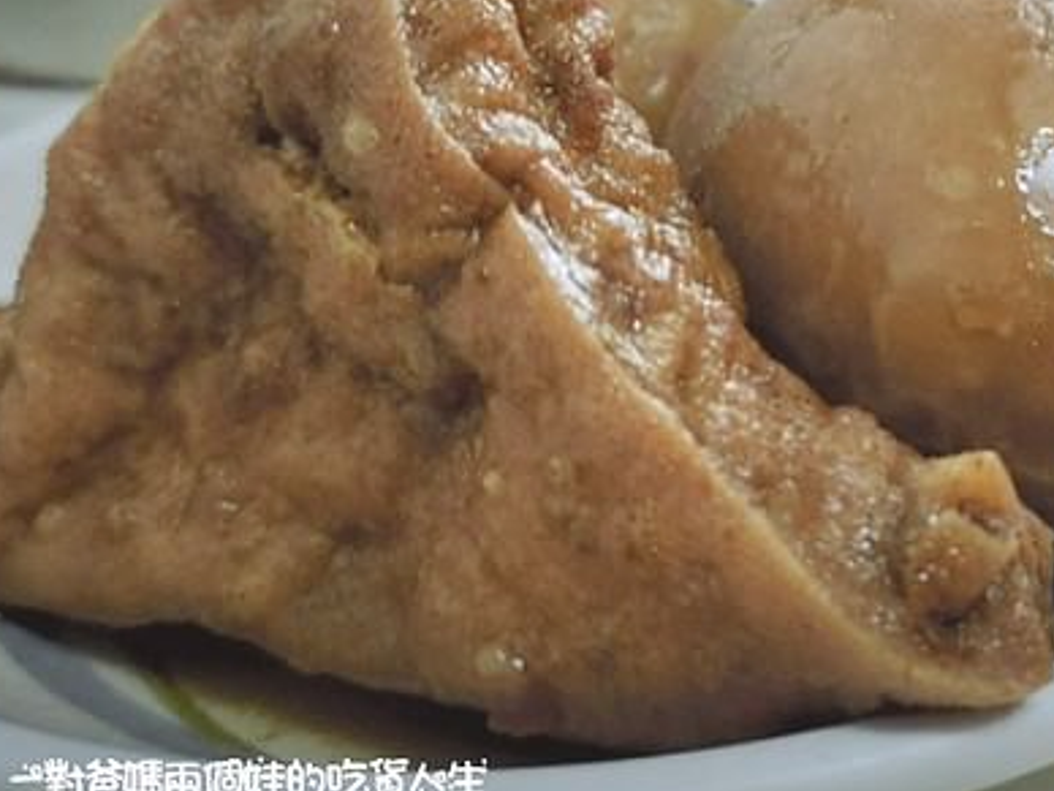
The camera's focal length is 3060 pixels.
Query: Distance of the wrinkled tofu skin at column 433, row 376 from the lens? Tell me briefly.
Result: Its depth is about 0.213 m.
